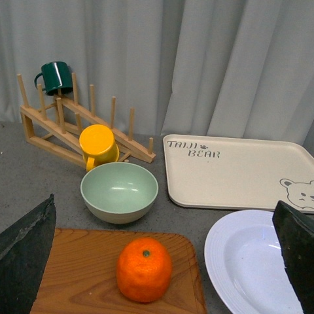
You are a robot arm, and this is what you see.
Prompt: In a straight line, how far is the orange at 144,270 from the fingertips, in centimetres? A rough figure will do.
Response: roughly 23 centimetres

